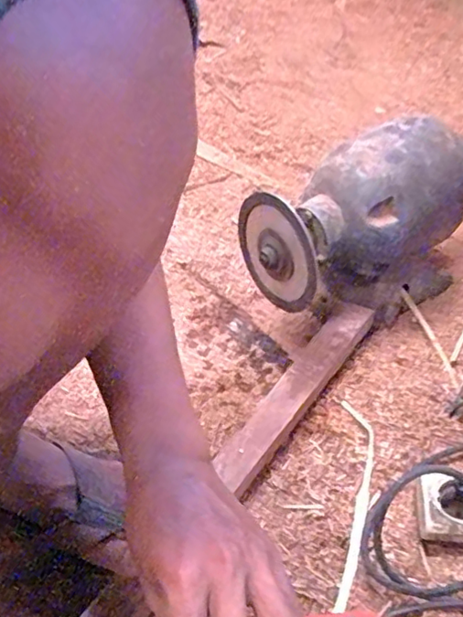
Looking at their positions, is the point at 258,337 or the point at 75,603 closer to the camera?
the point at 75,603

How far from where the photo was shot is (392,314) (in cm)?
73.1

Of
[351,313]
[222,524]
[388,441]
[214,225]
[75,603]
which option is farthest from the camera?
[214,225]

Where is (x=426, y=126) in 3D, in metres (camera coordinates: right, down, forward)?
(0.203, -0.177, 0.676)

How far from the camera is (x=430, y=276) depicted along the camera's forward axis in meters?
0.777

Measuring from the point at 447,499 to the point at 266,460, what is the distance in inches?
7.07

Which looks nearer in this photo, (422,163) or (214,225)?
(422,163)

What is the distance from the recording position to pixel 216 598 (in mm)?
266

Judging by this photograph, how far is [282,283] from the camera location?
2.056 feet

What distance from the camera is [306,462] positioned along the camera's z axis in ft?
1.872

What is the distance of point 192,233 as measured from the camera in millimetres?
885

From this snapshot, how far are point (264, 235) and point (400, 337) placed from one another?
0.736ft

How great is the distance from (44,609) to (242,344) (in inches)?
14.96

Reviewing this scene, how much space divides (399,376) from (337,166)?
0.233 metres

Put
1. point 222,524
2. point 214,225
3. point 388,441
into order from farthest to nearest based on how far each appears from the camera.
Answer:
point 214,225
point 388,441
point 222,524

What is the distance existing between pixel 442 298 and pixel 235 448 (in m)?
0.375

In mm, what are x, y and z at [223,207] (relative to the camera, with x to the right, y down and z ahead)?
(-15, -139, 931)

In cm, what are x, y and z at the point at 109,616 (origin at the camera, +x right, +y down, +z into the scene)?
(-10.3, 26.0, 43.4)

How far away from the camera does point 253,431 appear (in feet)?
1.871

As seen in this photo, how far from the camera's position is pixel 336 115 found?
1194 mm

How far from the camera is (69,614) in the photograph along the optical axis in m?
0.433

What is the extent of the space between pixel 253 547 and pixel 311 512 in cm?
24.4
